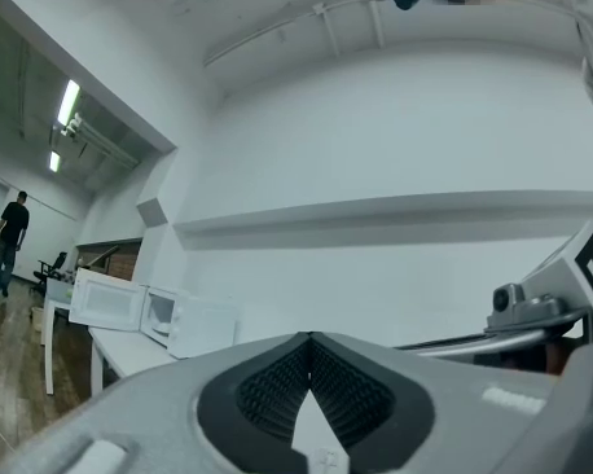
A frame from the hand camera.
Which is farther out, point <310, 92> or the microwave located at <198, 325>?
Point <310, 92>.
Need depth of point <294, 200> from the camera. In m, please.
Around 0.928 m.
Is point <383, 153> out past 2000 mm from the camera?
No.
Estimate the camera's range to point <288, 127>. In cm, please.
Around 119.0 cm.
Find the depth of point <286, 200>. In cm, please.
Around 94.9 cm.
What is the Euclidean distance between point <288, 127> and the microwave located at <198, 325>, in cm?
Around 122.7 cm.
